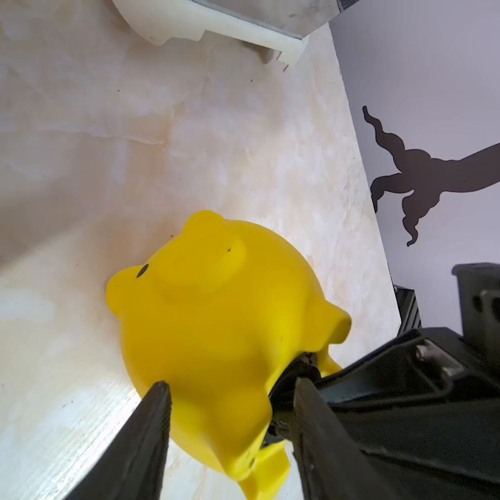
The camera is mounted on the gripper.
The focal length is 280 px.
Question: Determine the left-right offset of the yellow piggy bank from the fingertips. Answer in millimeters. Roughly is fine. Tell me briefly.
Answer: Around 3mm left.

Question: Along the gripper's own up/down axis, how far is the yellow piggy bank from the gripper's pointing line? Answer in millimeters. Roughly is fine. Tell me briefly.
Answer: Offset is 18mm up.

